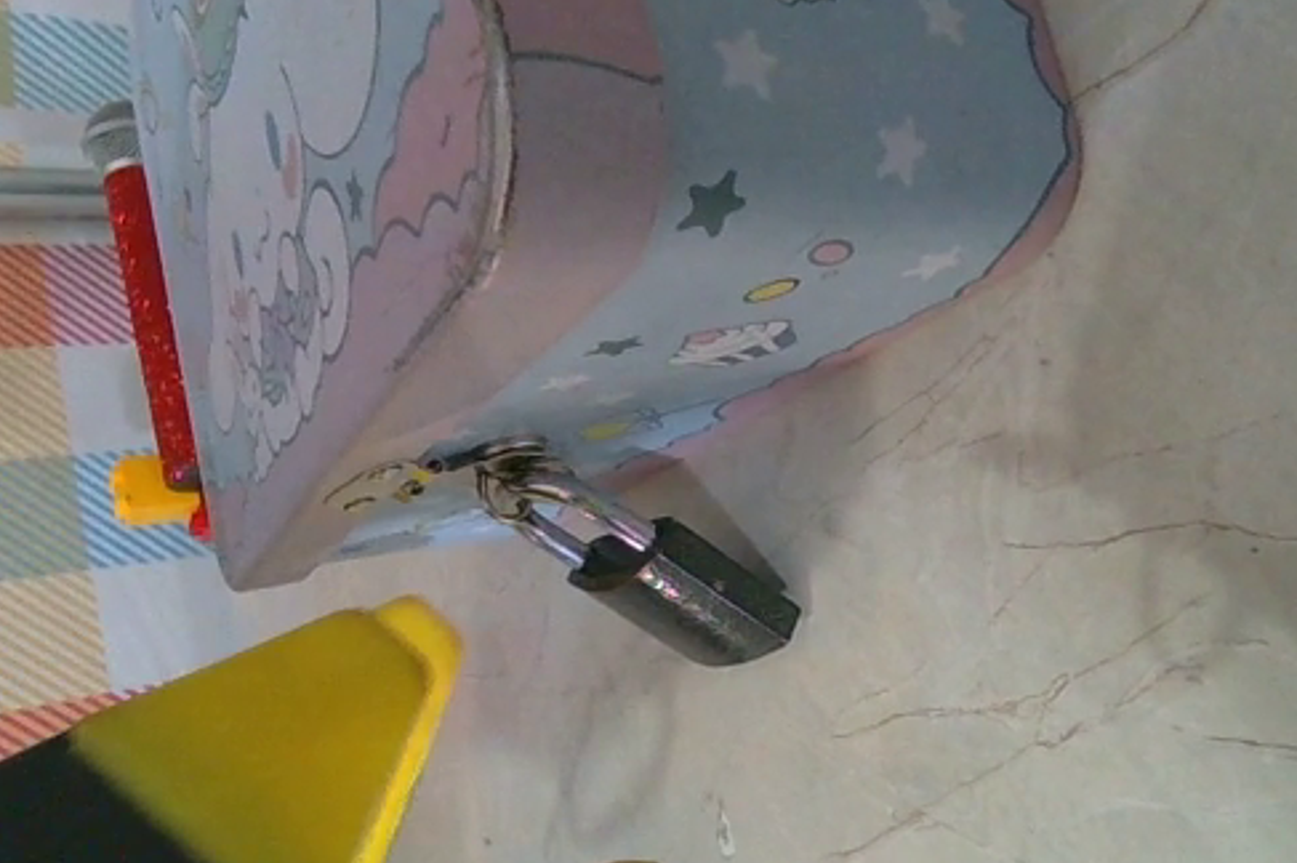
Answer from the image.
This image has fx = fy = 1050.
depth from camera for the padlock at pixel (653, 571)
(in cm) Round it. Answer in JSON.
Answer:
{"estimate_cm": 16}
